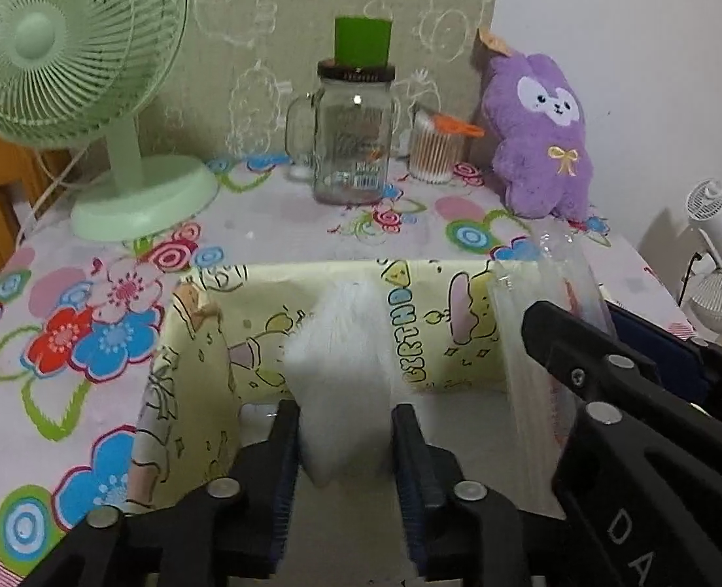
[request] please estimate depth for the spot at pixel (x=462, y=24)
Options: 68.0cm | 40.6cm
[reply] 40.6cm
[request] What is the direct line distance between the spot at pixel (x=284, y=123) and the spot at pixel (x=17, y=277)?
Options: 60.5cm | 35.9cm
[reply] 35.9cm
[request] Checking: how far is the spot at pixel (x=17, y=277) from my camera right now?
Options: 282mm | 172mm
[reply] 282mm
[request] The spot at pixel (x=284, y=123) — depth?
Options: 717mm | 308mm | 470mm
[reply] 470mm
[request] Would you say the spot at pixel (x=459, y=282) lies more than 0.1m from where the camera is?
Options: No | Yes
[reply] Yes
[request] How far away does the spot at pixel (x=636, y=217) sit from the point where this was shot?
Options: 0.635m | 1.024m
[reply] 0.635m
